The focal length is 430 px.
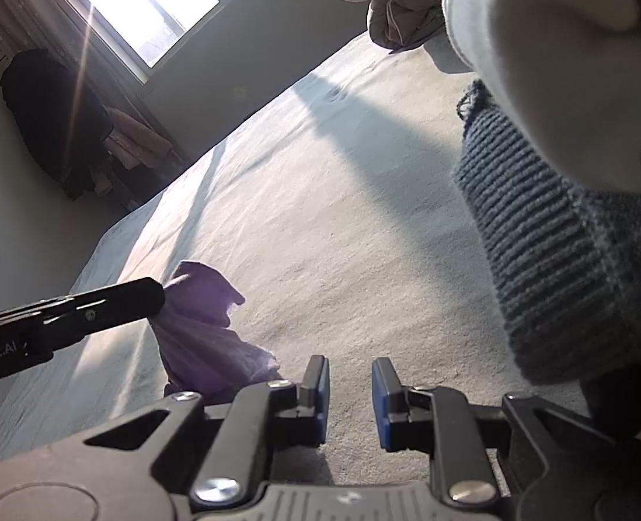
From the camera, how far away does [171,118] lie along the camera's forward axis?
7.956 ft

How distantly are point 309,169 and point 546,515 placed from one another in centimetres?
49.6

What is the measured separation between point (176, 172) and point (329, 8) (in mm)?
1315

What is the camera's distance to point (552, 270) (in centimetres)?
7.7

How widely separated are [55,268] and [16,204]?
0.441m

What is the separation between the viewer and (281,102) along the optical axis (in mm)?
1121

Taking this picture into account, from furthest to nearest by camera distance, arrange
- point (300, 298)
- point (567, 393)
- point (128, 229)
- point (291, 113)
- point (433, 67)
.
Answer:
1. point (128, 229)
2. point (291, 113)
3. point (433, 67)
4. point (300, 298)
5. point (567, 393)

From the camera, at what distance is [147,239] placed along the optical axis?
1013mm

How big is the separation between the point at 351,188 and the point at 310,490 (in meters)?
0.346

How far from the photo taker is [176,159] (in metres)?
2.518

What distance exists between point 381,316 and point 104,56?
267.9cm

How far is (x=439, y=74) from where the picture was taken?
1.497ft

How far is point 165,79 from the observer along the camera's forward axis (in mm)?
2296

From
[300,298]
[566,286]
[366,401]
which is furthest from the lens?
[300,298]

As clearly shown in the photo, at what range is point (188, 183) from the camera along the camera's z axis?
1201 mm

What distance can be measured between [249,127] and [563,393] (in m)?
1.143

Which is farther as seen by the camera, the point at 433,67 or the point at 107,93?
the point at 107,93

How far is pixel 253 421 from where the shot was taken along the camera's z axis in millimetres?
80

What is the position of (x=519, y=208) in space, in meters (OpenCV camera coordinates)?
(0.044, -0.011, 0.088)

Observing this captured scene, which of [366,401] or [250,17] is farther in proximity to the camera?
[250,17]

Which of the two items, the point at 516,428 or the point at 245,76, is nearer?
the point at 516,428

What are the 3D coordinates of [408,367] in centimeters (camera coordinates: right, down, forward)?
(4.2, 5.1, 20.0)

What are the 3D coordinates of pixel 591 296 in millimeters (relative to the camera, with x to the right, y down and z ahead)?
(50, 7, 70)
